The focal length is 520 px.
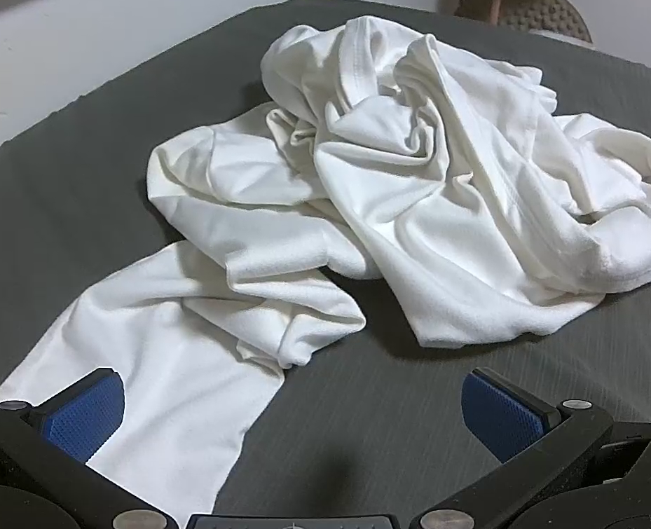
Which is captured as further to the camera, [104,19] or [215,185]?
[104,19]

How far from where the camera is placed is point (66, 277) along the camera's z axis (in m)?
0.26

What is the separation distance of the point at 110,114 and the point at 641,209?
0.41 meters

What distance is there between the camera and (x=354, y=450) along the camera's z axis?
19.7cm

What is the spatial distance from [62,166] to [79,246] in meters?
0.10

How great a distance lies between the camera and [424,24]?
0.63 meters

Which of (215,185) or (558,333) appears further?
(215,185)

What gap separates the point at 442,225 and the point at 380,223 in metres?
0.03

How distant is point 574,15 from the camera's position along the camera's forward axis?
154.8 centimetres

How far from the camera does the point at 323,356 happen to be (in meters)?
0.23

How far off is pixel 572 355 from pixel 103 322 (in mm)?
222

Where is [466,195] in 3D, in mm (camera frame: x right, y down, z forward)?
(73, -36, 270)

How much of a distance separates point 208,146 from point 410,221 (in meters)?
0.13

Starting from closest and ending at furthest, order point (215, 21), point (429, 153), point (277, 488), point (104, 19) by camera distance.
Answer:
point (277, 488) < point (429, 153) < point (104, 19) < point (215, 21)

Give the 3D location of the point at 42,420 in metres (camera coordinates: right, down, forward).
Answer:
(-0.057, 0.032, 0.095)

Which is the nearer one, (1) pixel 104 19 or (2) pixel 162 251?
(2) pixel 162 251

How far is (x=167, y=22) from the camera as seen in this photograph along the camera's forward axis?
536 millimetres

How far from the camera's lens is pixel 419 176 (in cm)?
28.0

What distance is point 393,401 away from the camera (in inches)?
8.48

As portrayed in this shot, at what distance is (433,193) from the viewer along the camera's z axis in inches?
10.82

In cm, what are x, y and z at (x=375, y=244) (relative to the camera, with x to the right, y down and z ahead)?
(2.4, -0.9, 24.9)

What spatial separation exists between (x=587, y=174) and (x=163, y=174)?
0.27 meters

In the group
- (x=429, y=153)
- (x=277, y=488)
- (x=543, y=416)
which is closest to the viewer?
(x=543, y=416)
